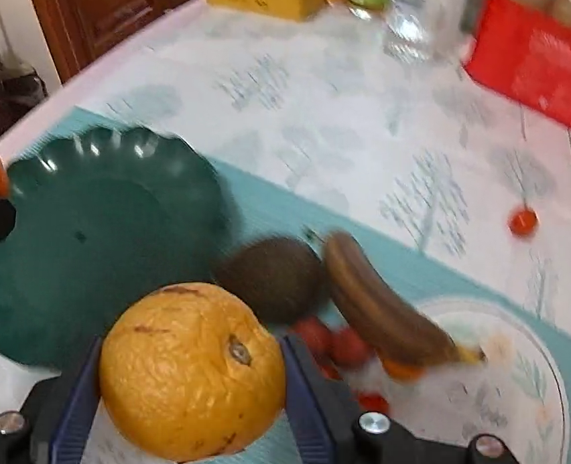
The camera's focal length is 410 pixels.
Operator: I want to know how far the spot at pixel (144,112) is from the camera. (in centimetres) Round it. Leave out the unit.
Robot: 42
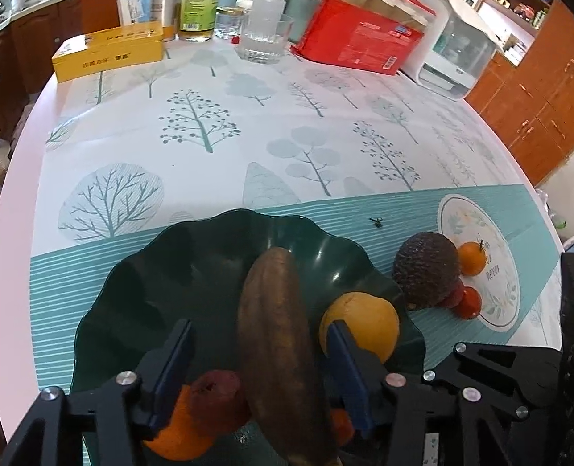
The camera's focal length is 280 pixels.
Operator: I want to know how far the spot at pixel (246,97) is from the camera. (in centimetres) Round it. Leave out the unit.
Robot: 32
